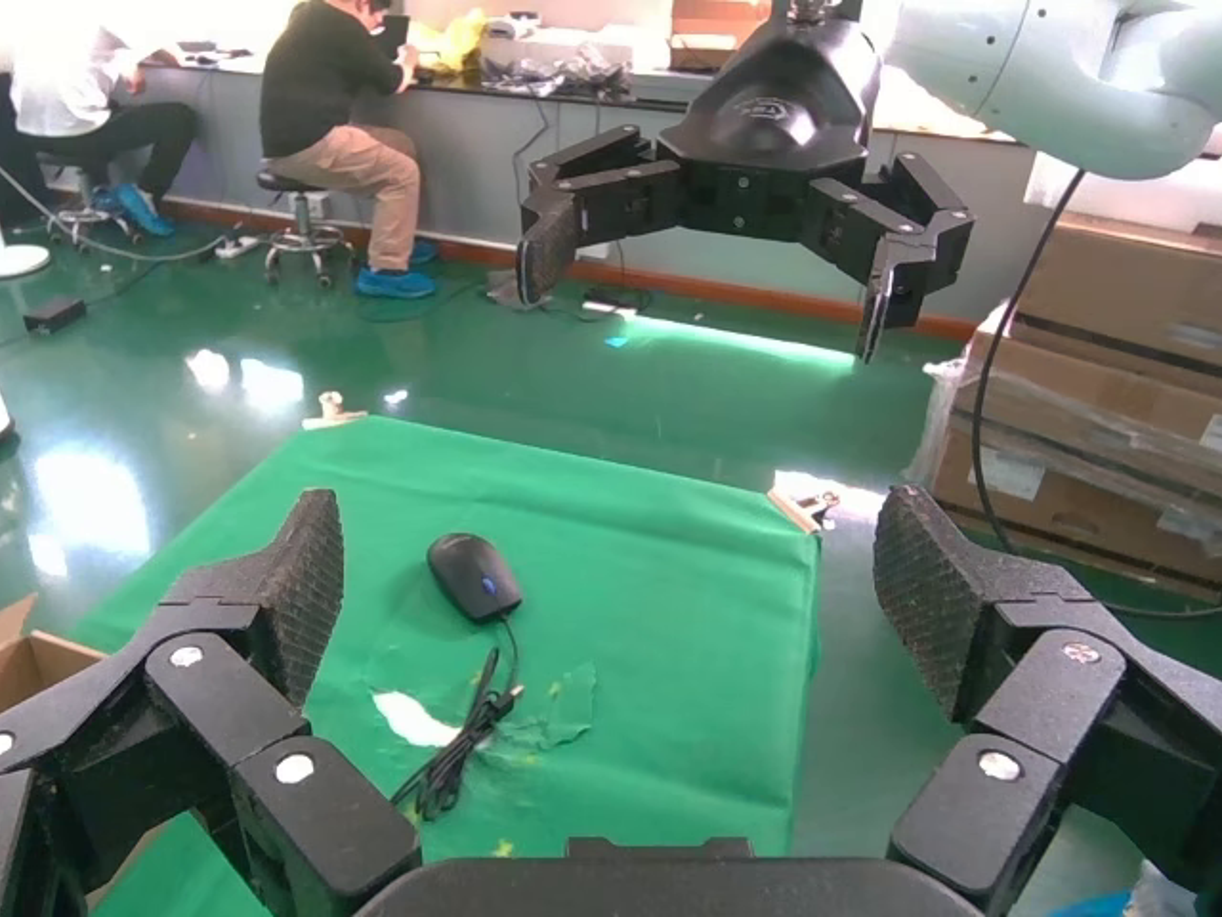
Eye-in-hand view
To grasp the mouse at (470,568), the gripper must open about 5.6 cm.
From where the picture was taken, the mouse at (470,568) is about 72.2 cm away.
